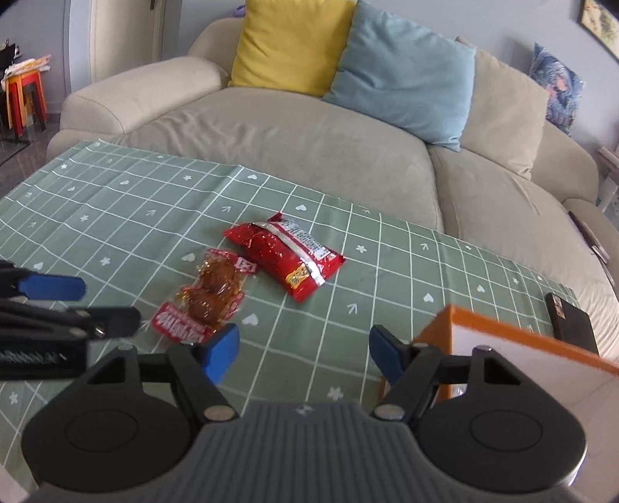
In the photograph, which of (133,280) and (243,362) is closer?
(243,362)

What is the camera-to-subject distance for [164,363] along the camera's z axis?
0.261ft

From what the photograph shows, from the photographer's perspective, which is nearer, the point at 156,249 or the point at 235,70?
the point at 156,249

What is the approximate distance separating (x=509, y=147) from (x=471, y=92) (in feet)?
0.761

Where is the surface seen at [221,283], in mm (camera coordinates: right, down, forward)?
(-83, 22, 279)

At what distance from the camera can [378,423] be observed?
0.051 meters

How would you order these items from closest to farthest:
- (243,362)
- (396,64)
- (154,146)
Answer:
(243,362)
(154,146)
(396,64)

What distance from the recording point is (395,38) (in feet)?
2.157

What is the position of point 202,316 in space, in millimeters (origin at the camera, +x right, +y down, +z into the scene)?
(-92, 49, 244)

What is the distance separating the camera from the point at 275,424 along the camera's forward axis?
0.165 ft

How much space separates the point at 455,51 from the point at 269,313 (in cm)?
96.1

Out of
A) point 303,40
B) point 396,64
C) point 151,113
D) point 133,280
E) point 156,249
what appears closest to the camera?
point 133,280

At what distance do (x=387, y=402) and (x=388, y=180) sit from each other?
20.44 inches

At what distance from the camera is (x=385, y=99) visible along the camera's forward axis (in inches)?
28.82

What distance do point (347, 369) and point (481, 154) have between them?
2.909ft

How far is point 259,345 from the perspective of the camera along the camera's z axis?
0.837 ft

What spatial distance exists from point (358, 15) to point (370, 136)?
47.9 centimetres

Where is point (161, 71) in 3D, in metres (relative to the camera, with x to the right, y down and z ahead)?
(-0.466, -0.612, 0.697)

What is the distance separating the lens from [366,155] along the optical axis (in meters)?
0.570

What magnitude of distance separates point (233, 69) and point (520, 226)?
3.356ft

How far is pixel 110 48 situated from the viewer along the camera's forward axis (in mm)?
1417

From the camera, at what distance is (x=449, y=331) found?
0.157m
